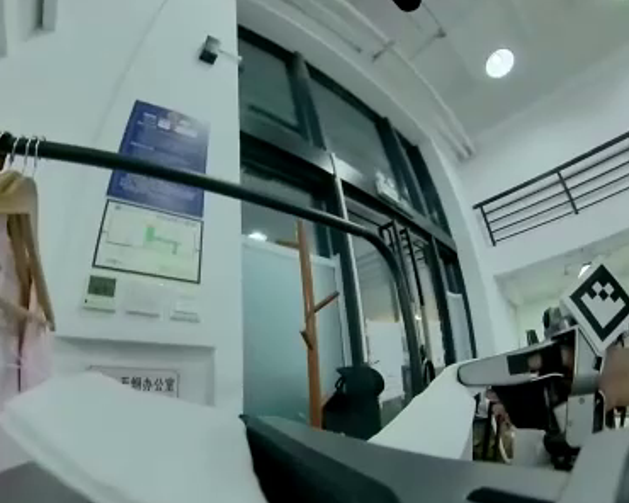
If you measured straight from the spot at [347, 381] to the thin black metal rail @ [204, 184] with a ruler, what would you get (inches)? Format: JSON -> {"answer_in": 41.6}
What depth does the camera see the spot at [390, 364] at (inches)? Format: JSON -> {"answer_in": 70.2}
farther from camera: the spot at [198, 197] or the thin black metal rail @ [204, 184]? Format: JSON -> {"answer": "spot at [198, 197]"}
Compute the depth of the spot at [347, 381] in camera coordinates. Use inches. Format: JSON -> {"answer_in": 43.2}
Distance of the spot at [447, 116] from the lens (inches)? Format: JSON -> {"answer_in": 170.2}
